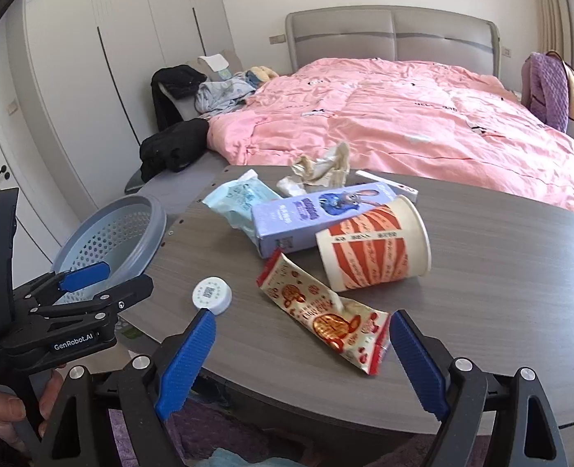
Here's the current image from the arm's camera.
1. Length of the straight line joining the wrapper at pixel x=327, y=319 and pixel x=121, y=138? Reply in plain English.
Around 174.0 centimetres, point to point.
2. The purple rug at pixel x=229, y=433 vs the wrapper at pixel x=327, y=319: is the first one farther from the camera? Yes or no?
Yes
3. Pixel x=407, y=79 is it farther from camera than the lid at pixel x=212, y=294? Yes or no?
Yes
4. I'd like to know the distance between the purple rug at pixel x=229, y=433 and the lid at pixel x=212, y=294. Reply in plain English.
About 39.5 centimetres, straight-line.
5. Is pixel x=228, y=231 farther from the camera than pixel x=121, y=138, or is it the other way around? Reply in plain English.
Pixel x=121, y=138 sits farther back.
